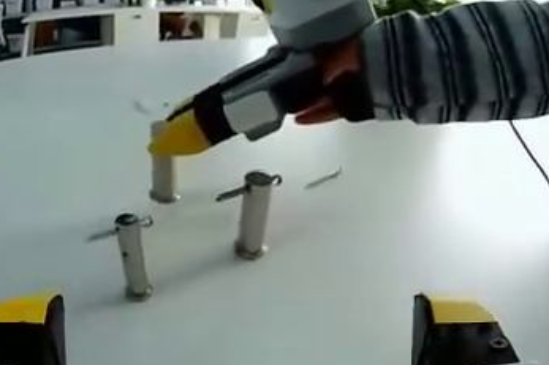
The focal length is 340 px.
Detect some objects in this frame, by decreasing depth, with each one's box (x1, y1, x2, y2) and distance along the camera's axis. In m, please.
metal cylinder: [149, 122, 179, 204]; 0.288 m
metal cylinder: [234, 171, 282, 261]; 0.236 m
metal cylinder: [115, 213, 152, 300]; 0.171 m

